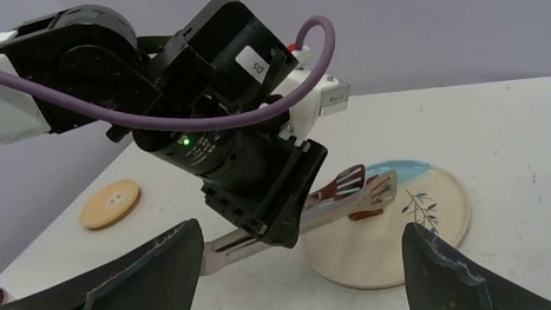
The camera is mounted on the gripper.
How long is a straight line from the fingertips to the plate @ <352, 252>? Measure in centimetres. Just the number.
39.9
